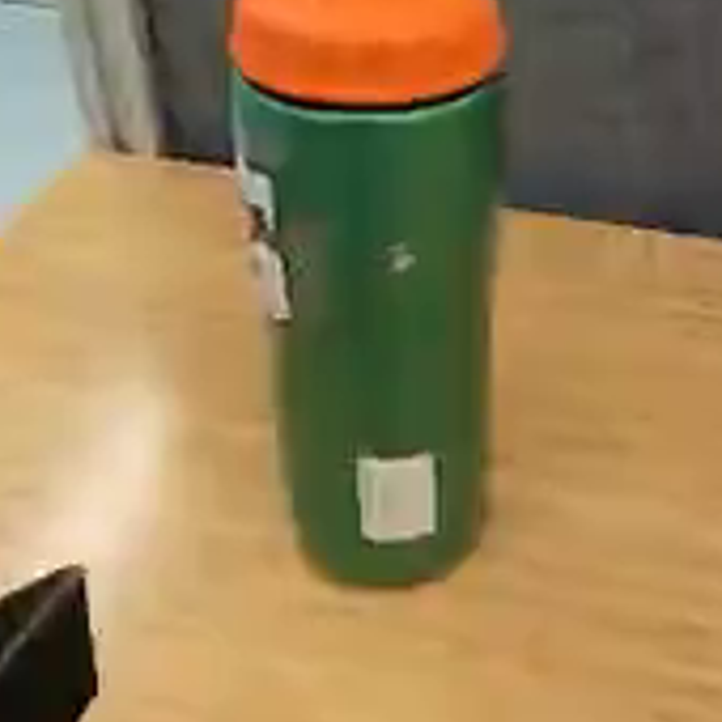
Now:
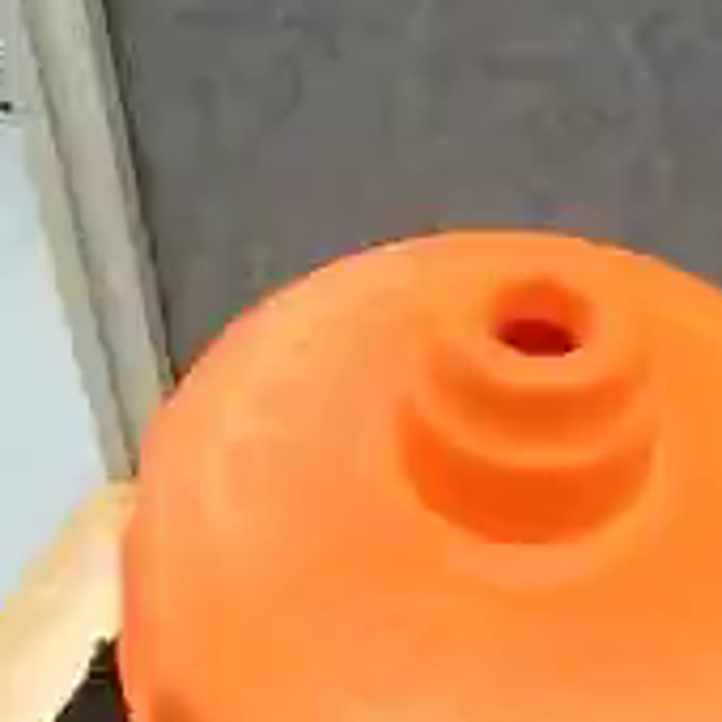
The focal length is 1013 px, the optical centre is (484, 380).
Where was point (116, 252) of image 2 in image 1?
out of view
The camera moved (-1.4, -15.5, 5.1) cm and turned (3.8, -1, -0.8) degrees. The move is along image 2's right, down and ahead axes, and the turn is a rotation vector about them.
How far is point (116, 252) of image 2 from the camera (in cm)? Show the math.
Match in image 1: out of view, so can't triangulate
Depth ≈ 47.4 cm
